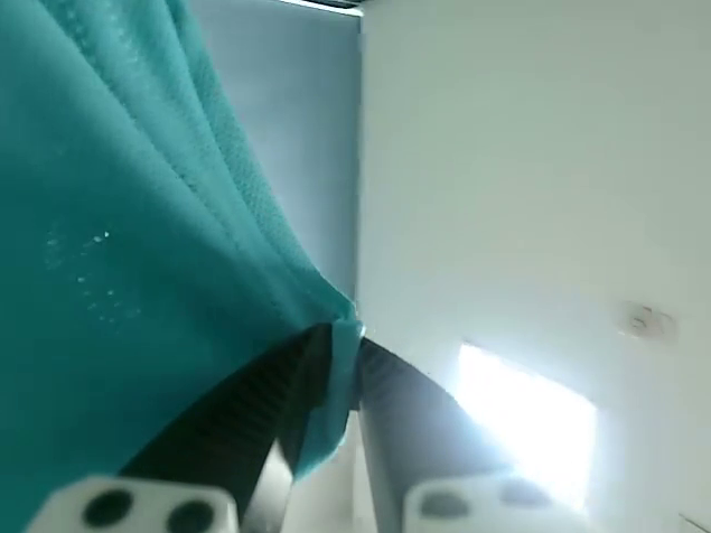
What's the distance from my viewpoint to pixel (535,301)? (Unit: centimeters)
approximately 158.7 cm
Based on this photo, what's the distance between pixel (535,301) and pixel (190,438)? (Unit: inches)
approximately 63.5 in
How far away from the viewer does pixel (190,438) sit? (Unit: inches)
approximately 3.6 in
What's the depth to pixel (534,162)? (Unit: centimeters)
approximately 147.9 cm
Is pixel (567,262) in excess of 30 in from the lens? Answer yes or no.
yes
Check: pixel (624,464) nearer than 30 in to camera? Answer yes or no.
no
